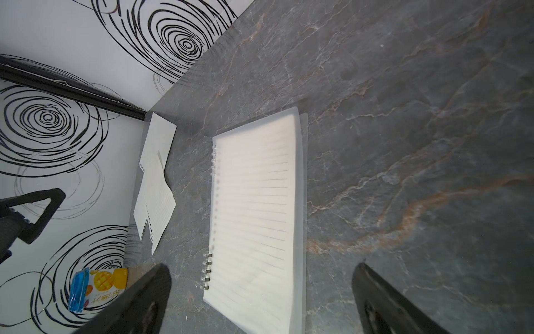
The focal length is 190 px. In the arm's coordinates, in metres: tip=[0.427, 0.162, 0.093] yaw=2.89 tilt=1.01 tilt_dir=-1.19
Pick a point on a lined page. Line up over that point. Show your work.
Lined page: at (249, 292)
Where the gripper would land: (331, 256)
Error right in the image ≈ -0.100 m
Error up in the image ≈ -0.045 m
Image right, in the arm's axes = (cos(yaw), sin(yaw)) = (cos(2.89), sin(2.89)) = (-0.969, 0.249)
Image up, in the arm's axes = (-sin(yaw), cos(yaw)) = (-0.249, -0.969)
Move = error right × image right + error up × image up = -0.100 × (-0.969, 0.249) + (-0.045) × (-0.249, -0.969) = (0.108, 0.019) m
New position = tip + move = (0.427, 0.162) + (0.108, 0.019) = (0.535, 0.181) m
Length of the move = √(0.108² + 0.019²) = 0.110 m
Lined up already (within 0.02 m)? 0.110 ≥ 0.02, so no
